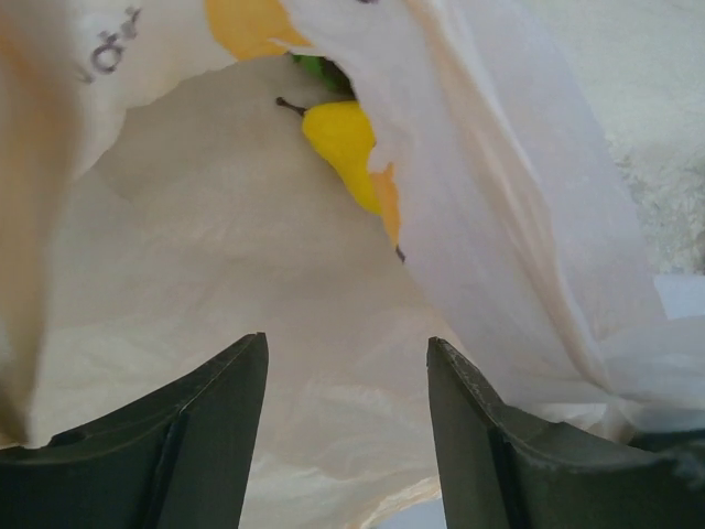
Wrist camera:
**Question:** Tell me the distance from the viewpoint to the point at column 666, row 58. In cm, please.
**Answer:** Approximately 39.5 cm.

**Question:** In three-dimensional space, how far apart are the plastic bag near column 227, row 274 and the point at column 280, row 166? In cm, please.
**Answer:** Approximately 7.5 cm.

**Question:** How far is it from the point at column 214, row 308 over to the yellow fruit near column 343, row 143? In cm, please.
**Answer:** Approximately 12.7 cm.

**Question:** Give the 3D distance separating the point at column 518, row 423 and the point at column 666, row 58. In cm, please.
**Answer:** Approximately 44.8 cm.

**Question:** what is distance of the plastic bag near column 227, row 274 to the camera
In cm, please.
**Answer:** Approximately 29.7 cm.

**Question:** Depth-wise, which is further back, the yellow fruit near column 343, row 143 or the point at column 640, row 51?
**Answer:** The point at column 640, row 51.

